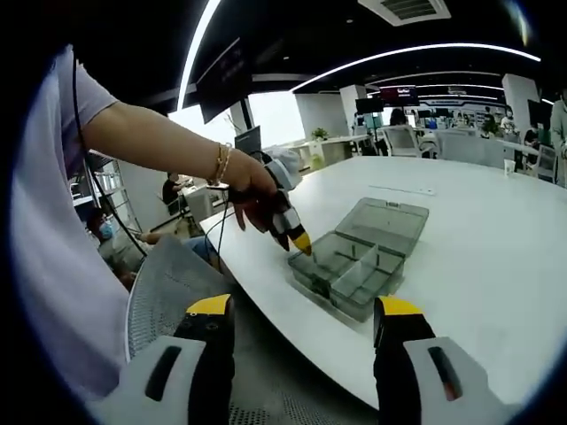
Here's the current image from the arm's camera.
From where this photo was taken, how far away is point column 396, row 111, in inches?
about 71.6 in
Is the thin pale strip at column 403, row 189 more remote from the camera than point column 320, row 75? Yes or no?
no
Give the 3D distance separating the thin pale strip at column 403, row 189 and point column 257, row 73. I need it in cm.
about 467.0 cm
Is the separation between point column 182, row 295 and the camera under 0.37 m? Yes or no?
yes
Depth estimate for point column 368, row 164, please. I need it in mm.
about 1058 mm
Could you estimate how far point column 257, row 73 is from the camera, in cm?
about 348.8 cm
